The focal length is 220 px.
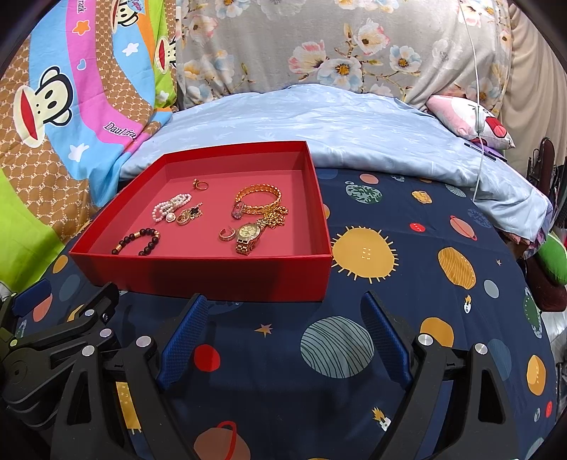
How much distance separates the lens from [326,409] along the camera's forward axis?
99 millimetres

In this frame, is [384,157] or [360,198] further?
[384,157]

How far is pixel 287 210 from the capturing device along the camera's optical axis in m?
0.251

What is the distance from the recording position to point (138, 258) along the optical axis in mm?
130

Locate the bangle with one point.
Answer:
[259, 200]

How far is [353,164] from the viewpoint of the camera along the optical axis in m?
0.323

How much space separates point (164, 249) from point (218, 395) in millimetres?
158

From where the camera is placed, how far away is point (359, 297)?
0.161 meters

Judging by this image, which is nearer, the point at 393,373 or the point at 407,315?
the point at 393,373

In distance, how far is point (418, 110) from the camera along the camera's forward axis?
78.5 centimetres

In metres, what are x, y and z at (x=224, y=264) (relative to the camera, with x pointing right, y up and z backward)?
(-0.037, -0.016, -0.131)

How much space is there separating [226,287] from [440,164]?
1.335 ft

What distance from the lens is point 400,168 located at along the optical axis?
1.042 feet

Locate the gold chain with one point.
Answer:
(275, 216)

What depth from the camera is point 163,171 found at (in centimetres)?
31.7

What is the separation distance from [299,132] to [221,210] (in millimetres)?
253

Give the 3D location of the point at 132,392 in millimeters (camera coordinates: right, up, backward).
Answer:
(-45, -46, -41)

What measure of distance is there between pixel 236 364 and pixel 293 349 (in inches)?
1.53

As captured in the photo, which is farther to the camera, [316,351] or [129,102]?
[129,102]
